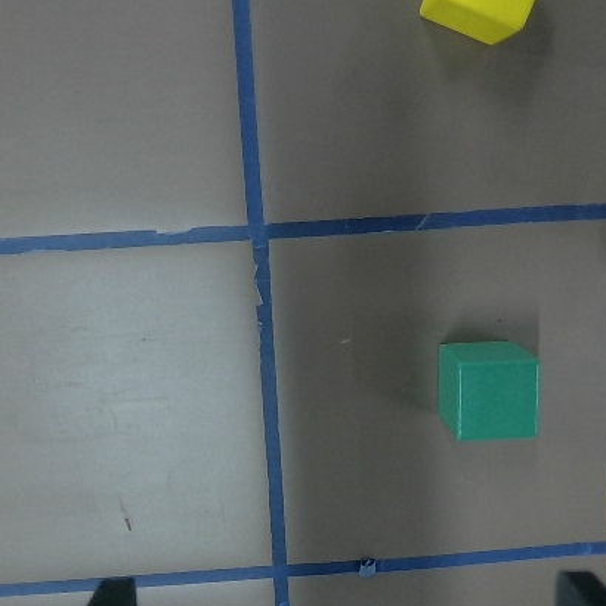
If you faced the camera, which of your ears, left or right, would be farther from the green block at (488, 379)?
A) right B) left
A

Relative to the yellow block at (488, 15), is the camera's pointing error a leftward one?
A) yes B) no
A

